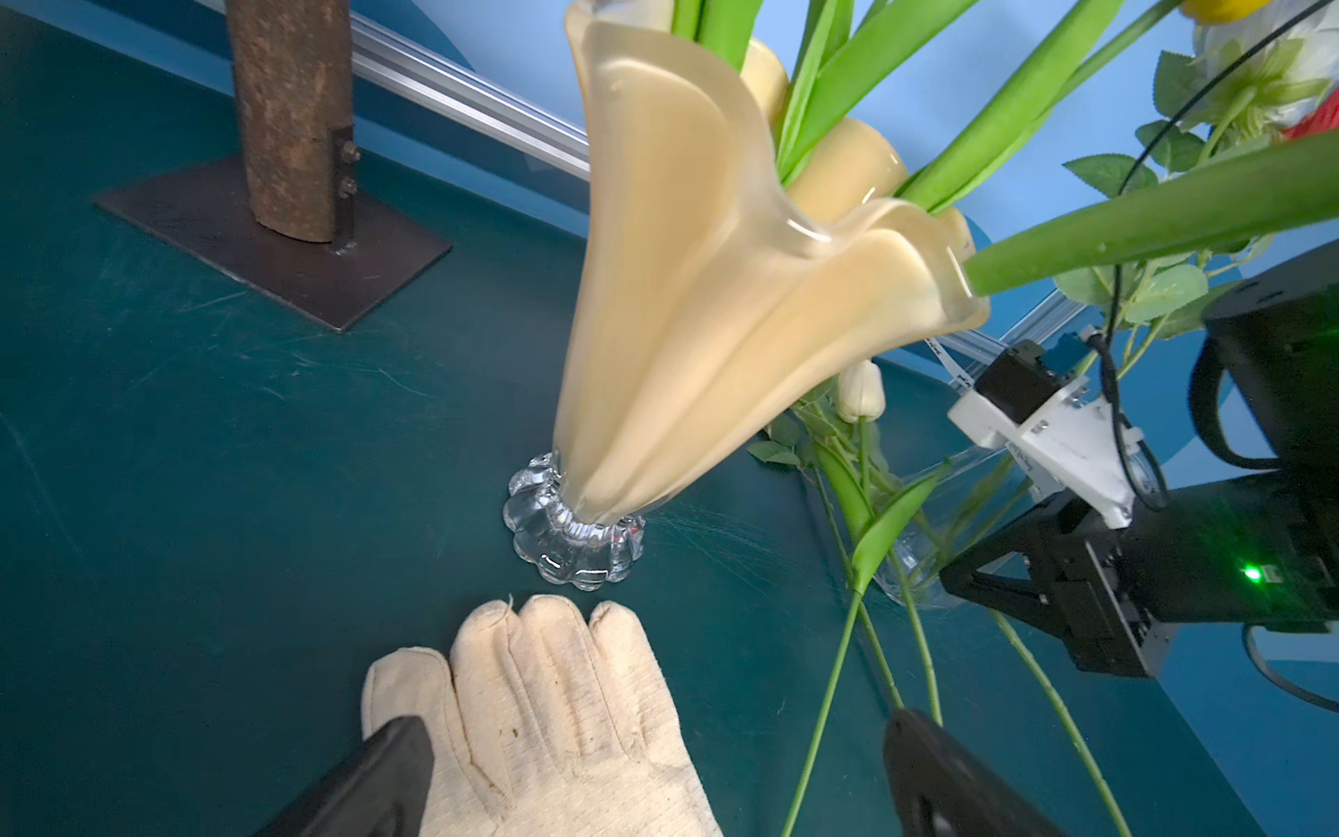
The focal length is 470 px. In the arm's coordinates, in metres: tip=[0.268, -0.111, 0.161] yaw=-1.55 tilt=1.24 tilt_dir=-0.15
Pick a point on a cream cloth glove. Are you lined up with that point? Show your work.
Cream cloth glove: pixel (560, 754)
Spot straight below the gripper: (505, 803)
Offset right in the image ≈ 0.020 m
Offset up in the image ≈ 0.018 m
Image right, in the arm's axes = (cos(yaw), sin(yaw)) = (cos(-1.55), sin(-1.55)) = (0.021, -1.000)
Image up, in the arm's axes = (-sin(yaw), cos(yaw)) = (1.000, 0.021)
Move = offset right * image right + offset up * image up = 0.020 * (0.021, -1.000) + 0.018 * (1.000, 0.021) = (0.018, -0.020) m
Goal = tip + move = (0.268, -0.111) + (0.018, -0.020) = (0.286, -0.131) m
Length of the move = sqrt(0.018^2 + (-0.020)^2) = 0.027 m
Lined up (within 0.02 m)? 0.027 >= 0.02, so no
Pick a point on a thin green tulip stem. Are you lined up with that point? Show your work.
Thin green tulip stem: pixel (853, 612)
Spot straight below the gripper: (505, 803)
Offset right in the image ≈ 0.228 m
Offset up in the image ≈ 0.119 m
Image right, in the arm's axes = (cos(yaw), sin(yaw)) = (cos(-1.55), sin(-1.55)) = (0.021, -1.000)
Image up, in the arm's axes = (-sin(yaw), cos(yaw)) = (1.000, 0.021)
Move = offset right * image right + offset up * image up = 0.228 * (0.021, -1.000) + 0.119 * (1.000, 0.021) = (0.124, -0.226) m
Goal = tip + move = (0.268, -0.111) + (0.124, -0.226) = (0.392, -0.337) m
Length of the move = sqrt(0.124^2 + (-0.226)^2) = 0.258 m
Lined up (within 0.02 m)? 0.258 >= 0.02, so no
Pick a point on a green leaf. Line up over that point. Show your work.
Green leaf: pixel (1169, 289)
Spot straight below the gripper: (505, 803)
Offset right in the image ≈ 0.291 m
Offset up in the image ≈ 0.226 m
Image right, in the arm's axes = (cos(yaw), sin(yaw)) = (cos(-1.55), sin(-1.55)) = (0.021, -1.000)
Image up, in the arm's axes = (-sin(yaw), cos(yaw)) = (1.000, 0.021)
Move = offset right * image right + offset up * image up = 0.291 * (0.021, -1.000) + 0.226 * (1.000, 0.021) = (0.232, -0.286) m
Goal = tip + move = (0.268, -0.111) + (0.232, -0.286) = (0.500, -0.397) m
Length of the move = sqrt(0.232^2 + (-0.286)^2) = 0.368 m
Lined up to begin with (within 0.02 m)? 0.368 >= 0.02, so no
